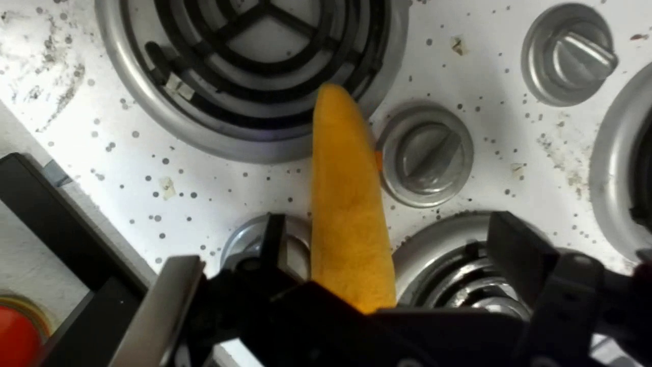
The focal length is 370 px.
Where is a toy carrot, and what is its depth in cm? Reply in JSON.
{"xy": [349, 204], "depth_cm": 15.2}
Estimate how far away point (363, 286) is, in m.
0.159
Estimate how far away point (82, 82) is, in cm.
15.9
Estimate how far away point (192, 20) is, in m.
0.157
